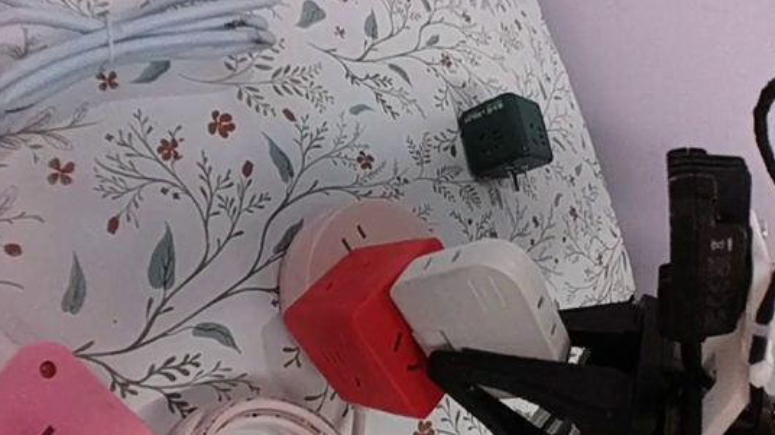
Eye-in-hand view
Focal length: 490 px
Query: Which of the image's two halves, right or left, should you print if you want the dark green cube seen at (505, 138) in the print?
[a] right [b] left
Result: [a] right
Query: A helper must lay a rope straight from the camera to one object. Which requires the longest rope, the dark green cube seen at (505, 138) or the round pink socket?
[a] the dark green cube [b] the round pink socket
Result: [a] the dark green cube
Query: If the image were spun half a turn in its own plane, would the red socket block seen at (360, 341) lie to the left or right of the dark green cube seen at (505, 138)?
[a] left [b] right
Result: [b] right
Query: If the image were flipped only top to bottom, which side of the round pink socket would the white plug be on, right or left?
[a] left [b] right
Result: [b] right
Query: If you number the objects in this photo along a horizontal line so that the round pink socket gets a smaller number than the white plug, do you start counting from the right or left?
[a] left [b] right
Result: [a] left
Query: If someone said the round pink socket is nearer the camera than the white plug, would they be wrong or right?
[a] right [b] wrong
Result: [b] wrong
